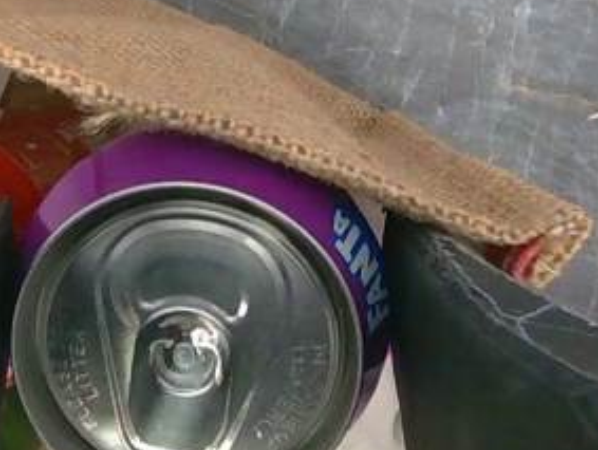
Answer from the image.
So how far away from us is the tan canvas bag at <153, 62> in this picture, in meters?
0.147 meters
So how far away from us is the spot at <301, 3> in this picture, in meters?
0.264 meters
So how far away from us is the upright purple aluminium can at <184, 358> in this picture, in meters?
0.127 meters
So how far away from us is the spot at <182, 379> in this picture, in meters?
0.128 meters
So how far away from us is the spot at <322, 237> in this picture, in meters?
0.127 meters
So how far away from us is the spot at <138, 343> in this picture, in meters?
0.126 meters
